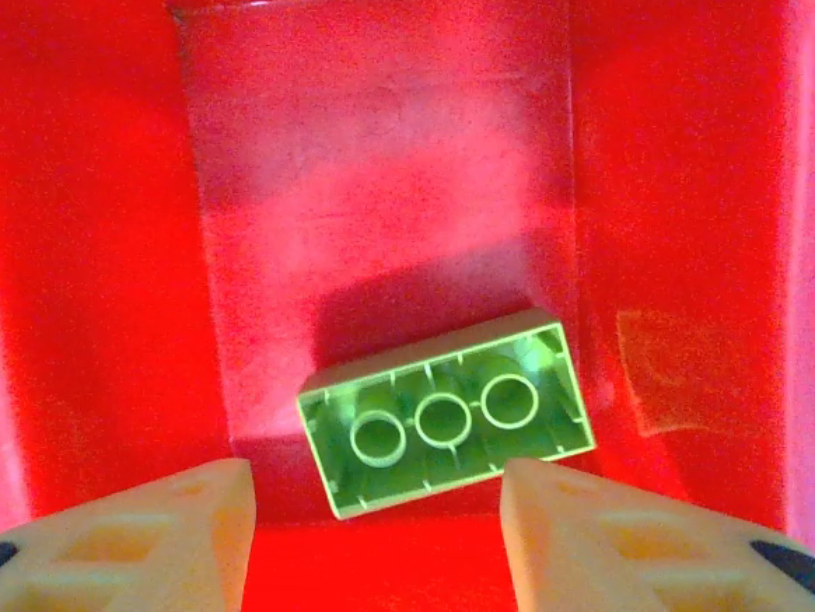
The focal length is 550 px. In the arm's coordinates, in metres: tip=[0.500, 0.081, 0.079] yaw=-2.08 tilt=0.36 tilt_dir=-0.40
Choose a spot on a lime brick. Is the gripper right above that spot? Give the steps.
Lime brick: at (444, 423)
Going straight down, the gripper lands at: (382, 411)
Offset right in the picture ≈ 0.014 m
Offset up in the picture ≈ -0.003 m
Picture right, in the arm's axes = (cos(yaw), sin(yaw)) = (cos(-2.08), sin(-2.08)) = (-0.487, -0.873)
Picture up, in the arm's axes = (-sin(yaw), cos(yaw)) = (0.873, -0.487)
Move = offset right × picture right + offset up × picture up = 0.014 × (-0.487, -0.873) + (-0.003) × (0.873, -0.487) = (-0.009, -0.011) m
Goal = tip + move = (0.500, 0.081) + (-0.009, -0.011) = (0.491, 0.070) m
Length of the move = √((-0.009)² + (-0.011)²) = 0.014 m
Lined up (within 0.02 m)? 0.014 < 0.02, so yes
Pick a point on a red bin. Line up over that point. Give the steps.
Red bin: at (73, 220)
Going straight down, the gripper lands at: (382, 411)
Offset right in the picture ≈ -0.051 m
Offset up in the picture ≈ 0.046 m
Picture right, in the arm's axes = (cos(yaw), sin(yaw)) = (cos(-2.08), sin(-2.08)) = (-0.487, -0.873)
Picture up, in the arm's axes = (-sin(yaw), cos(yaw)) = (0.873, -0.487)
Move = offset right × picture right + offset up × picture up = -0.051 × (-0.487, -0.873) + 0.046 × (0.873, -0.487) = (0.065, 0.022) m
Goal = tip + move = (0.500, 0.081) + (0.065, 0.022) = (0.565, 0.103) m
Length of the move = √(0.065² + 0.022²) = 0.069 m
Lined up already (within 0.02 m)? 0.069 ≥ 0.02, so no
